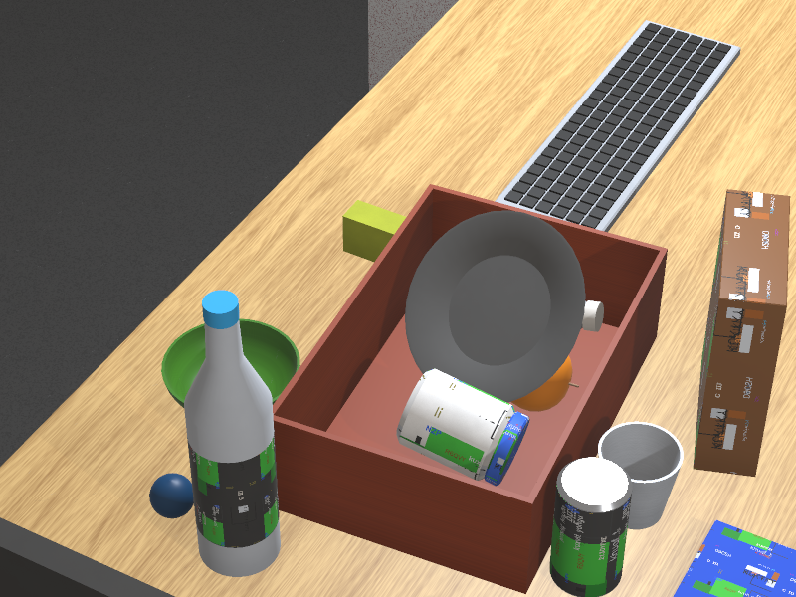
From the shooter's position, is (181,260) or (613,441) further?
(181,260)

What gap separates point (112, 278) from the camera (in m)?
3.417

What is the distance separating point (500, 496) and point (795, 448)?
366mm

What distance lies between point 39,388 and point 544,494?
1719 mm

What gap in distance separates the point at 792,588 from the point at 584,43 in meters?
0.928

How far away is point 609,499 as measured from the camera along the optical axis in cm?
161.2

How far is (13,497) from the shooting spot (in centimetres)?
177.8

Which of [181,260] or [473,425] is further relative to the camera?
[181,260]

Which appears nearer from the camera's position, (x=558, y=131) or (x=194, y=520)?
(x=194, y=520)

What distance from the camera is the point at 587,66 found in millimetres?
2332

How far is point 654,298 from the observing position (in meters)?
1.878

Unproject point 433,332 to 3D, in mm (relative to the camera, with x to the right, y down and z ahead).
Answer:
(35, 34, 1863)

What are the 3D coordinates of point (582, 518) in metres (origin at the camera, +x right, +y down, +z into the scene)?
(0.160, 0.191, 1.616)

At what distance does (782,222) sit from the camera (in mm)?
1745

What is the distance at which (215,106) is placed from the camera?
3826 millimetres

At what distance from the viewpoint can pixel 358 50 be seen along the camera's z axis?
156.87 inches

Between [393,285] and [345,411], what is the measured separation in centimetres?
14.4
